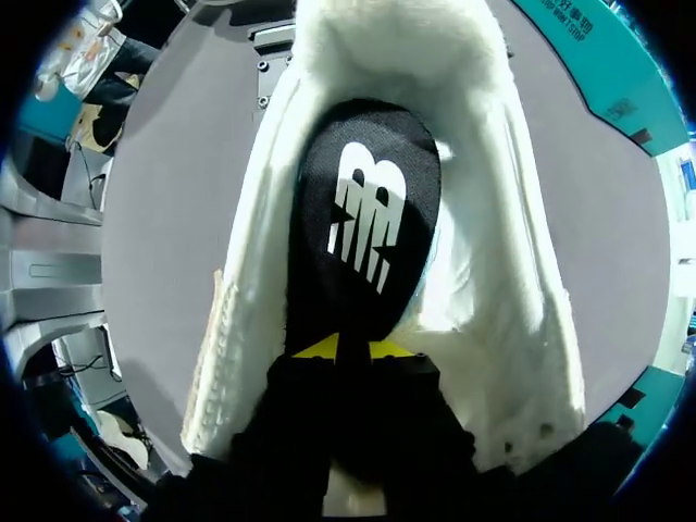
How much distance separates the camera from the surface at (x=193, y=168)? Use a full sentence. The surface at (x=193, y=168) is at a depth of 14.9 cm.
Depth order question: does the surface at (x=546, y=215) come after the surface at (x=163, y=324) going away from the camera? no
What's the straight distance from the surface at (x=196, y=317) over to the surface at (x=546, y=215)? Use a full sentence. The vector from the surface at (x=196, y=317) to the surface at (x=546, y=215) has a length of 27.5 cm.
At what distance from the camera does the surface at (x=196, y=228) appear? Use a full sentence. From the look of it, the surface at (x=196, y=228) is 14.6 cm from the camera.
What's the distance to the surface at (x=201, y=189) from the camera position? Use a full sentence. The image puts the surface at (x=201, y=189) at a depth of 14.7 cm.
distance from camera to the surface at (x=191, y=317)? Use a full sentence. The camera depth at the surface at (x=191, y=317) is 14.4 cm.
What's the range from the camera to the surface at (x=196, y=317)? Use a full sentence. Relative to the camera, the surface at (x=196, y=317) sits at a depth of 14.3 cm.
